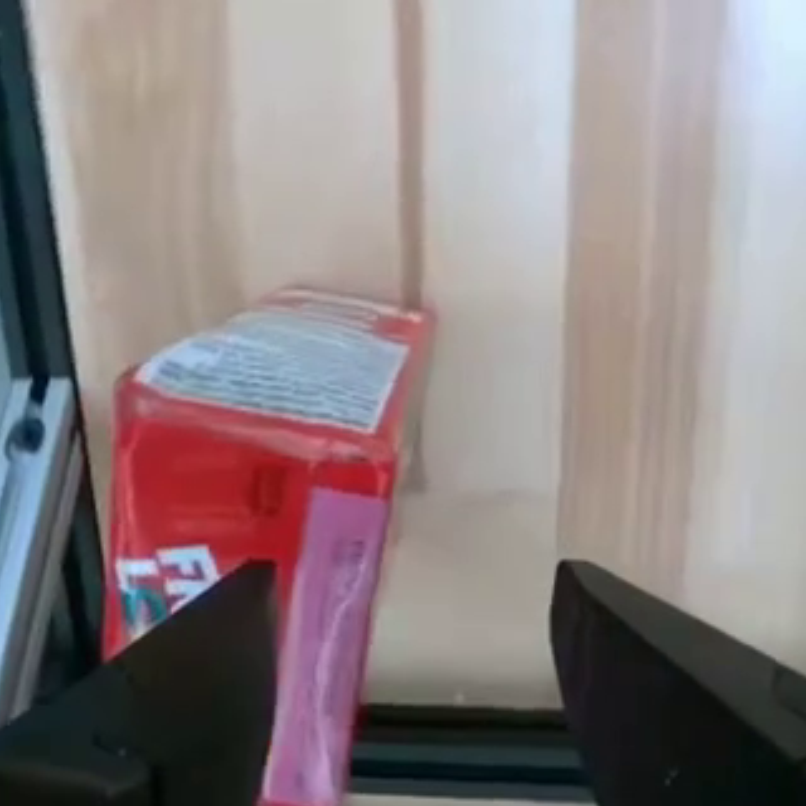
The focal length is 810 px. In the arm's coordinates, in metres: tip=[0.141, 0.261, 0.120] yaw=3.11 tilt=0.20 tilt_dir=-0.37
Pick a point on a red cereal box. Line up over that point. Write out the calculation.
Red cereal box: at (258, 505)
Going straight down, the gripper lands at: (456, 409)
Gap right in the image ≈ -0.023 m
Gap up in the image ≈ 0.009 m, ignoring height (the point only appears below the landing spot because of the viewpoint)
Image right, in the arm's axes = (cos(yaw), sin(yaw)) = (cos(3.11), sin(3.11)) = (-1.000, 0.032)
Image up, in the arm's axes = (-sin(yaw), cos(yaw)) = (-0.032, -1.000)
Move = gap right · image right + gap up · image up = -0.023 · (-1.000, 0.032) + 0.009 · (-0.032, -1.000) = (0.023, -0.010) m
Target = tip + move = (0.141, 0.261) + (0.023, -0.010) = (0.164, 0.251) m
Length of the move = √(0.023² + (-0.010)²) = 0.025 m
Lined up before the move (within 0.02 m)? 0.025 ≥ 0.02, so no
